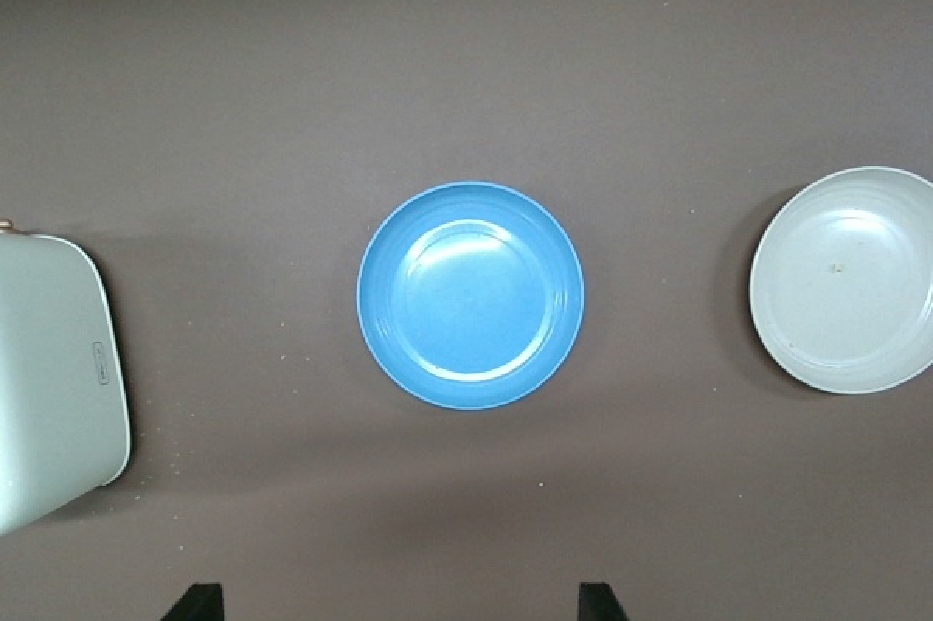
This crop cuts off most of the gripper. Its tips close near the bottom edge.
The TCP must translate sideways to align with the blue plate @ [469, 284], by 35 mm to the right.
The approach depth from the fingertips to the blue plate is about 389 mm.
The vertical component of the blue plate's offset from the gripper axis, in the wrist image, is 104 mm up.
